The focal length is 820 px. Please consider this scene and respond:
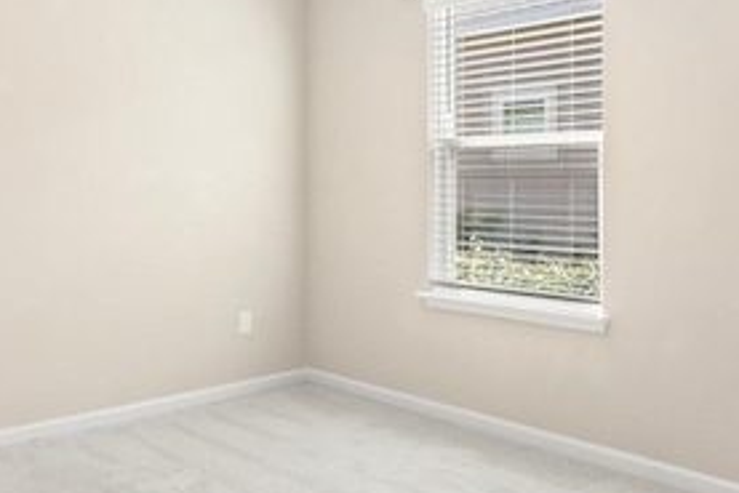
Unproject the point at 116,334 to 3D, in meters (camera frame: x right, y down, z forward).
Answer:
(-1.23, 0.42, 3.93)

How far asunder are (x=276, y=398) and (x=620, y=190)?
6.84 ft

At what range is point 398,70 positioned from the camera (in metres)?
4.24

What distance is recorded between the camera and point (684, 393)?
329cm

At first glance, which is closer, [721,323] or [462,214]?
[721,323]

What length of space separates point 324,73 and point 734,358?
101 inches

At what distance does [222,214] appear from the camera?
4.35 meters

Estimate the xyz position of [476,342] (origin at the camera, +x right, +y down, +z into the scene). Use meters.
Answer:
(0.48, 0.43, 3.98)

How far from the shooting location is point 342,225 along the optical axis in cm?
460

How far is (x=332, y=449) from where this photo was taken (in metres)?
3.65

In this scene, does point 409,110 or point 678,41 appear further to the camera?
point 409,110

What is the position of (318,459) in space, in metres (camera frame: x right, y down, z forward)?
(-0.22, 0.87, 3.51)

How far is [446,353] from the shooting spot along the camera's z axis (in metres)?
4.11

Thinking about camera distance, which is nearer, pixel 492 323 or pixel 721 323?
pixel 721 323

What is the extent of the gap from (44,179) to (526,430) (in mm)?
2422

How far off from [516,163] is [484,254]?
47cm

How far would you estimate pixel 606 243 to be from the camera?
137 inches

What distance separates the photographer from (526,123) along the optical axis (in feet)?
12.4

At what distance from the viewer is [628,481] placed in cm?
338

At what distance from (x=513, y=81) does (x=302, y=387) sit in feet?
6.74

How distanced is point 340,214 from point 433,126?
2.63 ft
